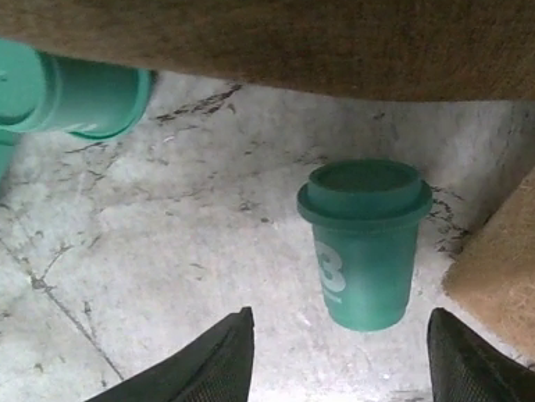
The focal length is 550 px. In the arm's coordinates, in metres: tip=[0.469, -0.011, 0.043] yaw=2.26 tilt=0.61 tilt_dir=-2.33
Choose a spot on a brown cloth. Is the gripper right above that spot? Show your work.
Brown cloth: pixel (360, 10)
Spot straight below the gripper: (331, 315)
Gap right in the image ≈ 0.012 m
Gap up in the image ≈ 0.072 m
Image right, in the arm's axes = (cos(yaw), sin(yaw)) = (cos(2.26), sin(2.26)) = (-0.636, 0.772)
Image up, in the arm's axes = (-sin(yaw), cos(yaw)) = (-0.772, -0.636)
Move = gap right × image right + gap up × image up = 0.012 × (-0.636, 0.772) + 0.072 × (-0.772, -0.636) = (-0.063, -0.037) m
New position = tip + move = (0.469, -0.011) + (-0.063, -0.037) = (0.406, -0.048) m
Distance to move = √((-0.063)² + (-0.037)²) = 0.073 m
Lined up (within 0.02 m)? 0.073 ≥ 0.02, so no
